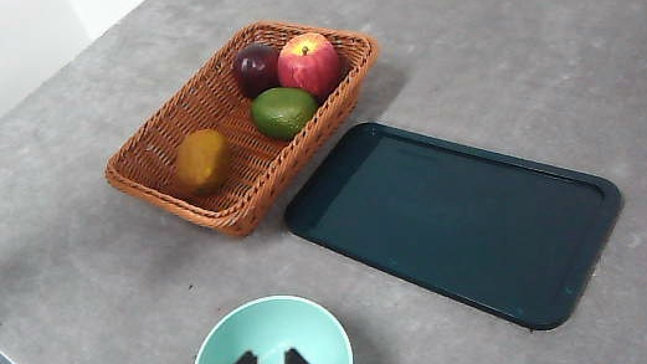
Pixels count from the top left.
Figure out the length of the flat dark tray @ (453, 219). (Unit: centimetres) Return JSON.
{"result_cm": 26.9}
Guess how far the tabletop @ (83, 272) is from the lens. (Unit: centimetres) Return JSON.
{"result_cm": 59.2}
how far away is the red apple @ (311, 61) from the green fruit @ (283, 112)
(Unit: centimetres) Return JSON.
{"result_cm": 6.5}
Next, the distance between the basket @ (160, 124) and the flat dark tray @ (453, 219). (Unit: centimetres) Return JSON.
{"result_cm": 33.0}
